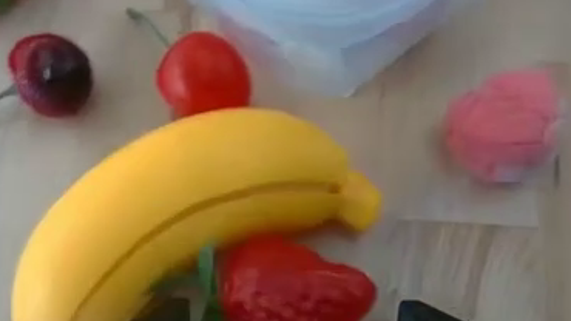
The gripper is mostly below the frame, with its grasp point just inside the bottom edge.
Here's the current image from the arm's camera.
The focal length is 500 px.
Q: camera view, up or down, to get the fingers pointed at the dark cherry
A: up
Q: Find: distance between gripper tips and the red cherry tomato.
A: 70 mm
Q: How much should the end effector move right or left, up or down, and forward or back to get to the yellow banana?
A: left 26 mm, up 19 mm, forward 9 mm
Q: by how far is the small strawberry above or below the gripper axis in the wrist cam image
A: up 4 mm
Q: Along the approach direction, how far is the dark cherry past the fingertips?
A: 48 mm
Q: So how far away from us is the small strawberry in this picture?
A: 111 mm
